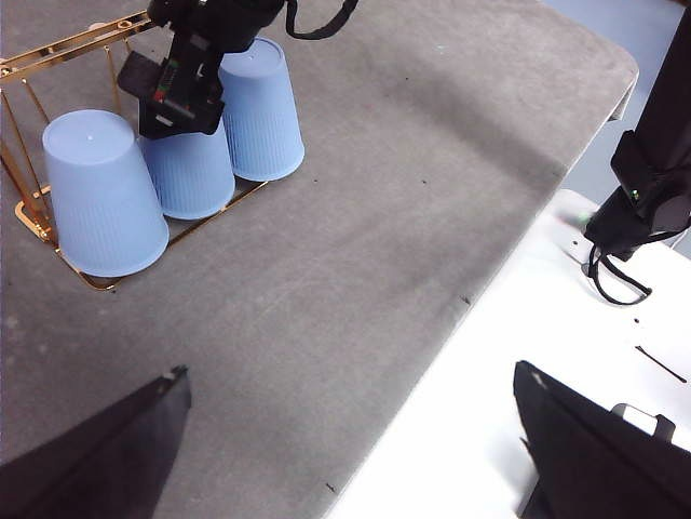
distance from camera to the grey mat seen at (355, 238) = 51.9 cm
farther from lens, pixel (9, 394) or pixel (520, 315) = pixel (520, 315)
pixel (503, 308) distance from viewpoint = 50.5 cm
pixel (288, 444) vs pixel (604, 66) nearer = pixel (288, 444)
